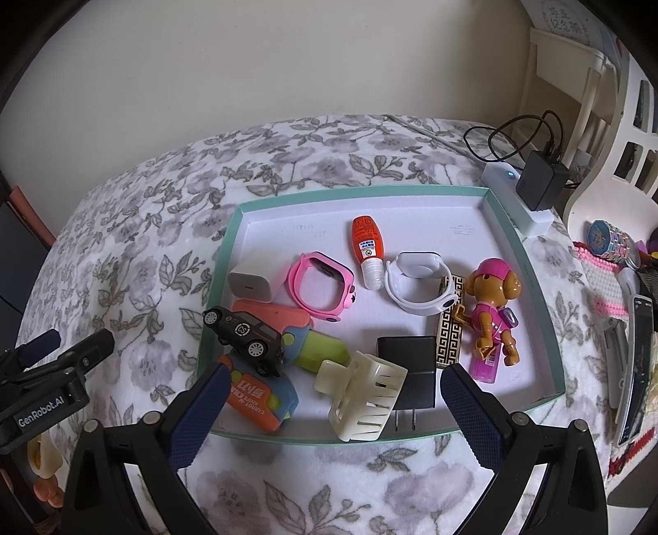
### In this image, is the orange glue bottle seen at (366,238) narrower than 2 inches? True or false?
True.

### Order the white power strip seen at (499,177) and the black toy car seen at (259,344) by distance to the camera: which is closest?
black toy car

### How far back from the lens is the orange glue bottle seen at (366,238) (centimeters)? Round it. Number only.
22

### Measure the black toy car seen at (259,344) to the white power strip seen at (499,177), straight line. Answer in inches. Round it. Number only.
13

